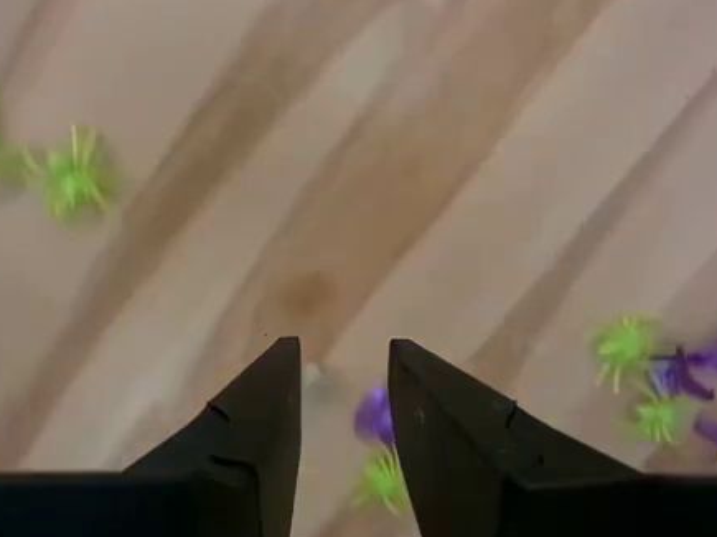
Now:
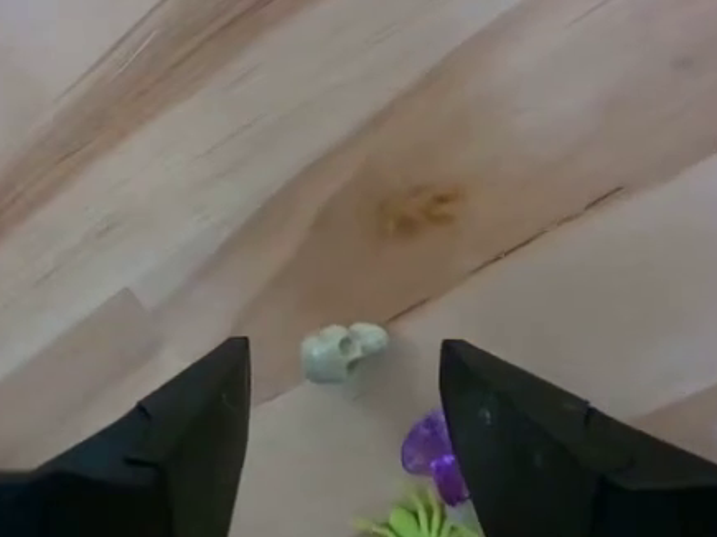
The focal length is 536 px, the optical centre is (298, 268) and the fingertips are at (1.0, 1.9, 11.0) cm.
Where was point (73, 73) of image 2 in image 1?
[75, 285]
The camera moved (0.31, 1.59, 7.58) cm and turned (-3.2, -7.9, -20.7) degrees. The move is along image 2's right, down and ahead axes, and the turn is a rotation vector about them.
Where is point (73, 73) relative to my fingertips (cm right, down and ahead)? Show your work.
Match in image 1: (75, 285)
Lens distortion: small
Corrected for the turn = (75, 285) rotated by (3.2, 7.9, 20.7) degrees = (169, 192)
Disparity in y = 192 - 73 = 119 px
Pixels from centre = 192 - 268 = -76 px
Depth = (focal length × move down - pixels from centre × move ahead) / disparity = (536 × 1.59 - (-76) × 7.58) / 119 = (852.24 - (-576.08)) / 119 = 1428.32 / 119 = 12.0 cm
Right of the camera = (x - centre x) × depth / focal length = (73 - 298) × 12.0 / 536 = -5.0 cm
Down from the camera = (y - centre y) × depth / focal length = (73 - 268) × 12.0 / 536 = -4.4 cm
Offset = (right, down, depth) - fingertips = (-5.0, -4.4, 12.0) - (1.0, 1.9, 11.0) = (-6.0, -6.3, 1.0) cm
Would the fingertips close on that exact spot? no
